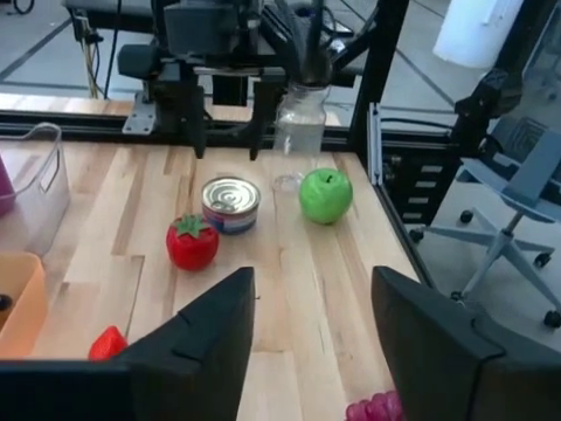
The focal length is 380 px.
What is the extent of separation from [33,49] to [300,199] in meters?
3.91

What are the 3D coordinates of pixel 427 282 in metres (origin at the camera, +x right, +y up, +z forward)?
(0.198, -0.097, 0.508)

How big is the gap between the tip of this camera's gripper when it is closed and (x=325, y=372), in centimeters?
32.2

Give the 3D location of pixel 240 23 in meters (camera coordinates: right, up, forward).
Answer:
(-0.032, 0.146, 0.296)

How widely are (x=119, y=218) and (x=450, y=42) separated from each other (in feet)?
15.45

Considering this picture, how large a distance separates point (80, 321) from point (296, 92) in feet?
1.28

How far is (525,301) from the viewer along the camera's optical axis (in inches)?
65.27

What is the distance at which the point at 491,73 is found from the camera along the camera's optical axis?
70.7 cm

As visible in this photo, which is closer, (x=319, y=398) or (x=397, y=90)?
(x=319, y=398)

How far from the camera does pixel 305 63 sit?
33.6 centimetres

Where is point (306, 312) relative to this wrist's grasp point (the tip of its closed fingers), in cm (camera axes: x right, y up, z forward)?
(2.1, -10.1, 33.9)

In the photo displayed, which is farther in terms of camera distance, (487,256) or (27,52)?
(27,52)

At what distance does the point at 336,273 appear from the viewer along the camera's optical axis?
0.50 m

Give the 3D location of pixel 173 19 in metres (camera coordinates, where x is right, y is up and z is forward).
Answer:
(-0.078, 0.139, 0.276)

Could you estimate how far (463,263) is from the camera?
70.99 inches

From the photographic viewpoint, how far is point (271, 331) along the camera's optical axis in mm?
423

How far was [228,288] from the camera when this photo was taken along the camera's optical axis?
88 millimetres

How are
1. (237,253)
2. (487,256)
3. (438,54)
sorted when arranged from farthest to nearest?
(438,54)
(487,256)
(237,253)

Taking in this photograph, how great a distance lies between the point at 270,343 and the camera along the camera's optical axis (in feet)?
1.35

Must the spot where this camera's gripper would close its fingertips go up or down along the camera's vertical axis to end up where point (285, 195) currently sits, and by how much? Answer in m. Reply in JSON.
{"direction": "up", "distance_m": 0.044}

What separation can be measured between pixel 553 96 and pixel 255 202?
1205 millimetres

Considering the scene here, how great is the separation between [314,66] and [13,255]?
35.5 cm

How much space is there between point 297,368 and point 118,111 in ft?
2.03

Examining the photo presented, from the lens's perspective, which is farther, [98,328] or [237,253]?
[237,253]

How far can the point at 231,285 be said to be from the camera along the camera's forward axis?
0.296 ft

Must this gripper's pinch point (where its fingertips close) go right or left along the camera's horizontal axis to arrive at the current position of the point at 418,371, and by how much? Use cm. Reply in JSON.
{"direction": "right", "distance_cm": 1.9}

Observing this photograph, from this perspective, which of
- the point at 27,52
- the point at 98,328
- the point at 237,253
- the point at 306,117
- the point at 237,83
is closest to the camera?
the point at 98,328
